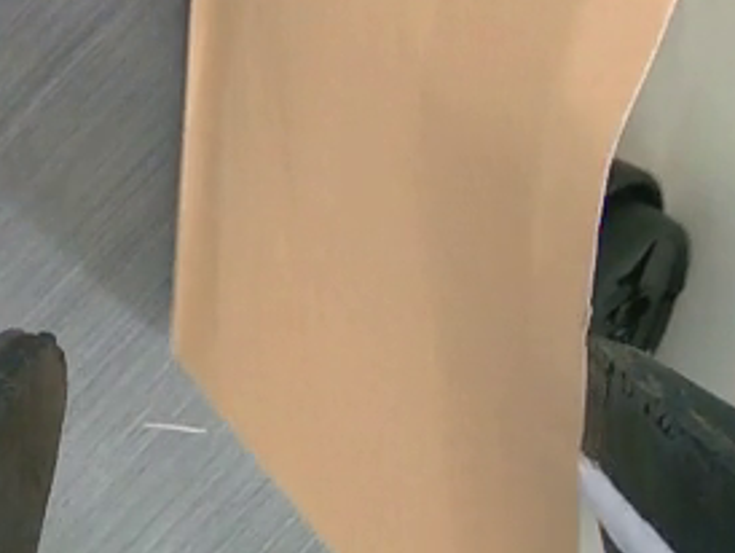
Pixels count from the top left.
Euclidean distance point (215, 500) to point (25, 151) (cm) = 15.5
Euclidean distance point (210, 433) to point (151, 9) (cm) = 16.4
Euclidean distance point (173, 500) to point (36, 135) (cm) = 15.1
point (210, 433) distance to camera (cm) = 41.5
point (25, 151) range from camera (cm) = 37.4
